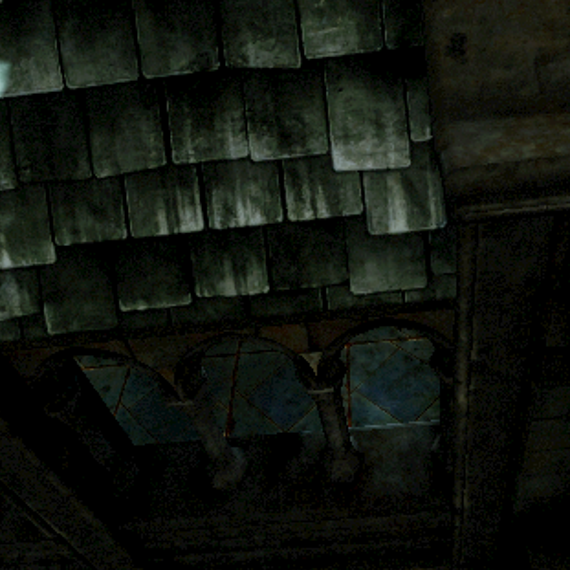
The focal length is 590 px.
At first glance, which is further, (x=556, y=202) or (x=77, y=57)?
(x=77, y=57)

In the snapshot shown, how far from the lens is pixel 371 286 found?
293 centimetres

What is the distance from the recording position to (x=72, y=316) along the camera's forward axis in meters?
3.21

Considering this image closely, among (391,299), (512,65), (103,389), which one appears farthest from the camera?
(103,389)

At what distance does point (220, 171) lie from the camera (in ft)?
9.97

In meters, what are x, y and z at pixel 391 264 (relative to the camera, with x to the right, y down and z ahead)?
(0.55, -0.10, 2.92)

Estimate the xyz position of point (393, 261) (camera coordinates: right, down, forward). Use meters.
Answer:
(0.56, -0.12, 2.91)

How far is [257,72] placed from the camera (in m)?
2.98

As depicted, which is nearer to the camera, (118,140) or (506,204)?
(506,204)

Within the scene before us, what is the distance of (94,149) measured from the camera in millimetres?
3136

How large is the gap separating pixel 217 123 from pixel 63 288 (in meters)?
1.18

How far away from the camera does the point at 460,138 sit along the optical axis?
6.96 ft

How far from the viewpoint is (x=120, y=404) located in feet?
23.4

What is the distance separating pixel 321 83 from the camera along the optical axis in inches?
116

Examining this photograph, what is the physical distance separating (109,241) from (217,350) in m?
4.42

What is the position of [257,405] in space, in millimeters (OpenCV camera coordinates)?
(-277, 1380, 6696)

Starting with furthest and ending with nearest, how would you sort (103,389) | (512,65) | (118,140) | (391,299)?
(103,389) → (118,140) → (391,299) → (512,65)

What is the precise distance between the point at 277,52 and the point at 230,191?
2.35 ft

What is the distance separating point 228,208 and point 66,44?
1.14m

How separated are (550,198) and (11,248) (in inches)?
105

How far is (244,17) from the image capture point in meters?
2.97

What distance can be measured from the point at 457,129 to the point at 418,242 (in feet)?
2.64

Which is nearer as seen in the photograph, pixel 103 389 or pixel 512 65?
pixel 512 65
